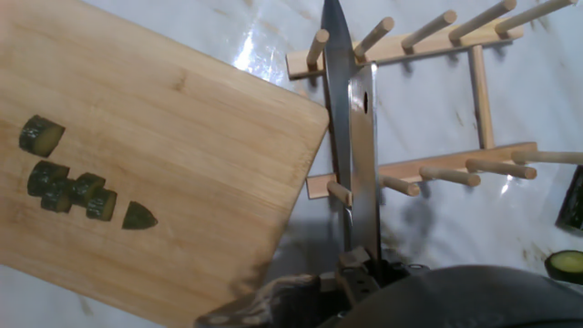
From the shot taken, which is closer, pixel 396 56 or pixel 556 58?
pixel 396 56

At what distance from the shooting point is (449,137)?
390mm

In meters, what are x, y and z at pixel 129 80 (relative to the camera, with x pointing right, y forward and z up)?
(-0.143, 0.352, 0.073)

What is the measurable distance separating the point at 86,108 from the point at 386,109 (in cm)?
26.4

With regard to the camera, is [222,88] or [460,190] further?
[460,190]

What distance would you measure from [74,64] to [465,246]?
389mm

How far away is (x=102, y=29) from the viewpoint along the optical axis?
34.7cm

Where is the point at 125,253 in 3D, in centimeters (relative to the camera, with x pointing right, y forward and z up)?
(-15.0, 36.2, -7.6)

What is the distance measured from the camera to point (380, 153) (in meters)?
0.388

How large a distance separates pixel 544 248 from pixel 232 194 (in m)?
0.305

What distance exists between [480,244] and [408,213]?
77 mm

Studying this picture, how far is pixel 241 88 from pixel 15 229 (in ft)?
0.751

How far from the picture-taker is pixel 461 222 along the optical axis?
397mm

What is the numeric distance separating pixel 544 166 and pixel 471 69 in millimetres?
118

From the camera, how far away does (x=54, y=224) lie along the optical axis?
0.357 meters

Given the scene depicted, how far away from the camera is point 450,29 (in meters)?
0.366

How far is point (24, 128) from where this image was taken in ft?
1.054

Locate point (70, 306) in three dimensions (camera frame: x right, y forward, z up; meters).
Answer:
(-0.206, 0.377, -0.127)

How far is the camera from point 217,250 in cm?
36.7

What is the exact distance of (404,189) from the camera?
28.2 cm

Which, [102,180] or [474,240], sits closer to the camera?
[102,180]
